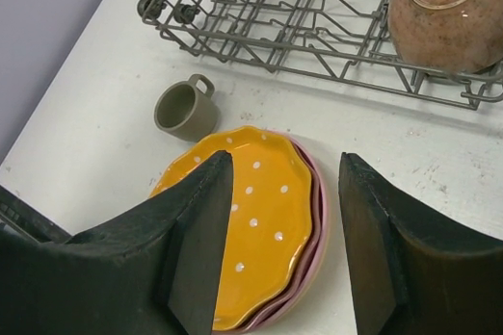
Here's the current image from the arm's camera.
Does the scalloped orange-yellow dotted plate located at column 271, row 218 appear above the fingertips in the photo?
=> No.
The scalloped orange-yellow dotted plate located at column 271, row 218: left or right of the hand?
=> Left.
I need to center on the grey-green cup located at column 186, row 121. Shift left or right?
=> Looks like left.
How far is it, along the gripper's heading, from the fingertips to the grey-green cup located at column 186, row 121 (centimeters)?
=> Approximately 21.7 cm.
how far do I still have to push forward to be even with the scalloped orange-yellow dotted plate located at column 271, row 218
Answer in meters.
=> 0.087 m from the fingertips.
